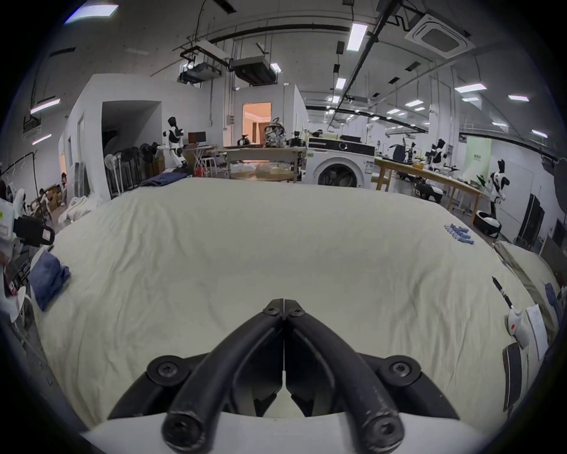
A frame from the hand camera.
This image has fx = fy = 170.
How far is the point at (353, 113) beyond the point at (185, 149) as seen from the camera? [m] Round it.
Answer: 2.2 metres.
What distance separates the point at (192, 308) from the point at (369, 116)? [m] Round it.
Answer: 8.8 metres.
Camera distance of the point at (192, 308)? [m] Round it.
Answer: 0.2 metres.
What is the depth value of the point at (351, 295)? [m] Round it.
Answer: 0.3 metres.
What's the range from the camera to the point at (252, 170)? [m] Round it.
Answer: 2.0 metres.
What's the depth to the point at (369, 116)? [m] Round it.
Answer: 6.0 metres.
